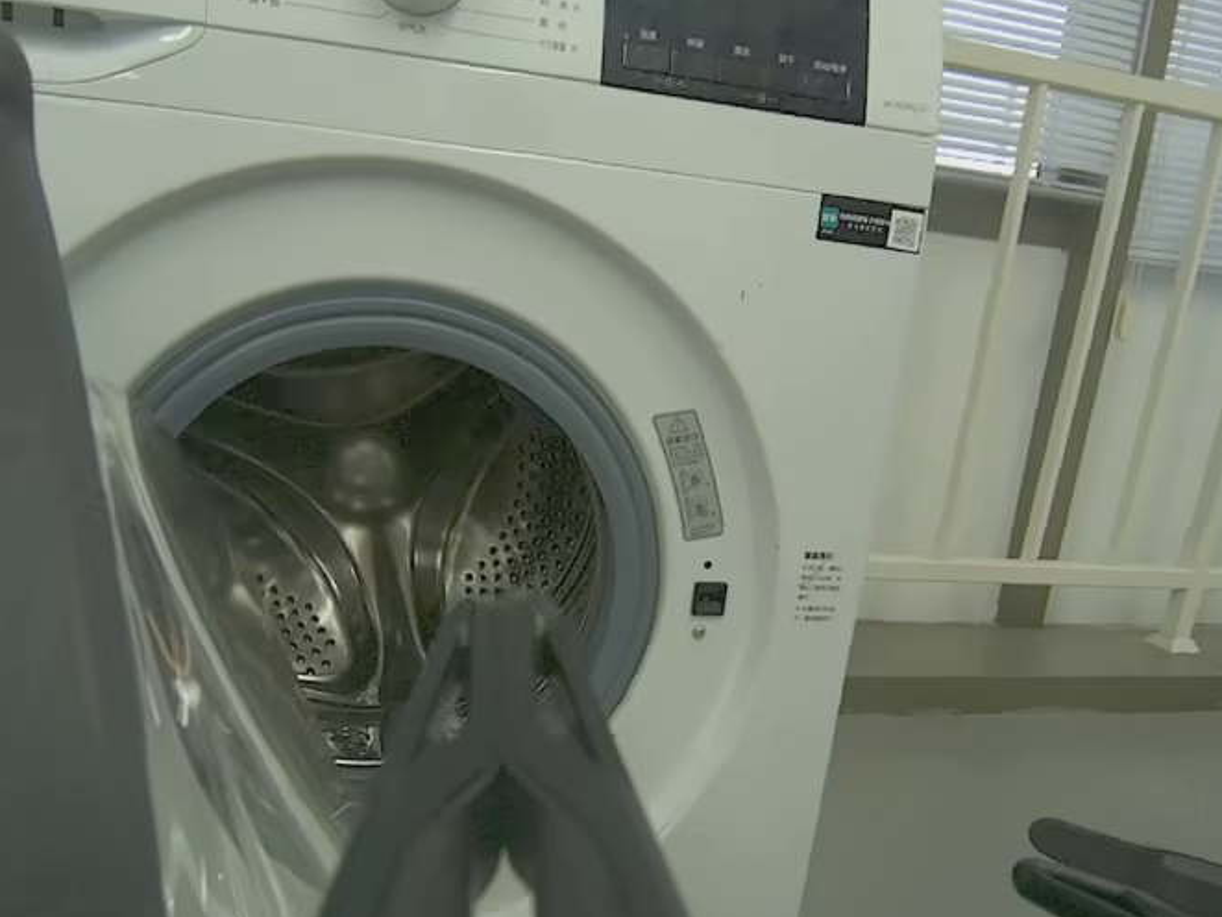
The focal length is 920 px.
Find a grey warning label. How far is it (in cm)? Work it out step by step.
Location: (681, 424)
Opposite edges: (674, 412), (707, 537)
Span in the image = √((707 − 674)² + (537 − 412)²) = 129 px
Actual span ≈ 7.7 cm
Depth = focal length × actual span / span in the image = 920 × 7.7 / 129 = 54.9 cm
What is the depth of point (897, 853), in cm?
104.2
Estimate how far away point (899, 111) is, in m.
0.475
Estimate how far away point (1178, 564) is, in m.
1.490
